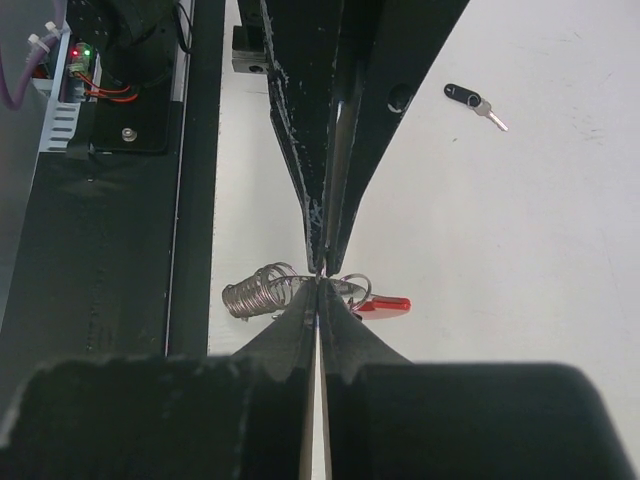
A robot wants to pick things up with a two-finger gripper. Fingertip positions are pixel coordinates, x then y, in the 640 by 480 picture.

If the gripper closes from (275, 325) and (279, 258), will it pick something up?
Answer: Yes

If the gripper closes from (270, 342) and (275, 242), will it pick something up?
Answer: Yes

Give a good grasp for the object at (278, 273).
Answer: [[237, 278], [298, 300]]

